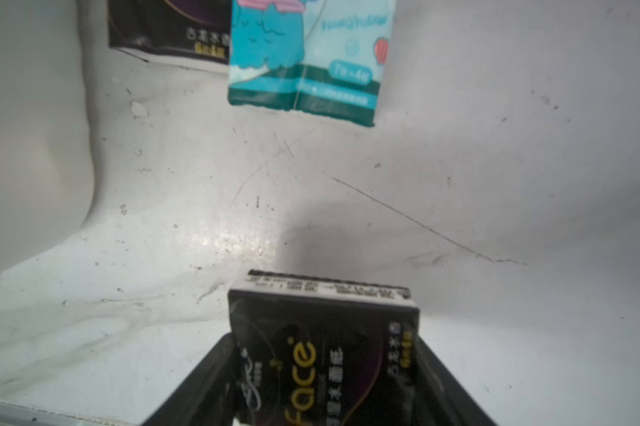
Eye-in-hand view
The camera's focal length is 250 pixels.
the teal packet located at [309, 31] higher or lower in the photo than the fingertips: higher
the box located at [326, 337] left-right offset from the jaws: 0.1 cm to the right
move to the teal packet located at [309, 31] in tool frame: 0.5 cm to the left, then 9.8 cm up, then 3.0 cm forward
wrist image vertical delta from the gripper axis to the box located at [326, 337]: 2.0 cm up
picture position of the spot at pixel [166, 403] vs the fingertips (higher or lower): lower
